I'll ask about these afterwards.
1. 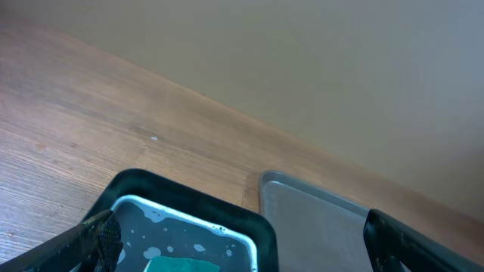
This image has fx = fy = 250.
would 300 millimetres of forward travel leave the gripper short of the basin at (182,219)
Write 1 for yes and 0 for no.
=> 0
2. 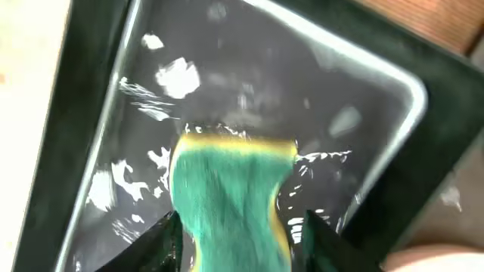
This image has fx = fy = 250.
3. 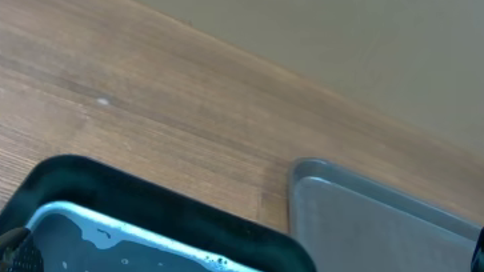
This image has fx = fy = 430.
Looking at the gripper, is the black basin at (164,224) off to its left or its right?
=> Left.
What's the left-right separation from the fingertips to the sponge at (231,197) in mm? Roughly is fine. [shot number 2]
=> 6 millimetres left.
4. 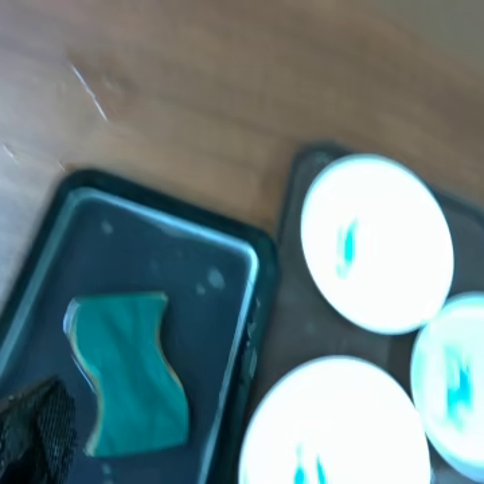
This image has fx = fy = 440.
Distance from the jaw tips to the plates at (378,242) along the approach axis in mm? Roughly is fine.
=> 352 millimetres.
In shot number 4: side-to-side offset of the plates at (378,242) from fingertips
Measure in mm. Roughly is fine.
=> 93 millimetres right.
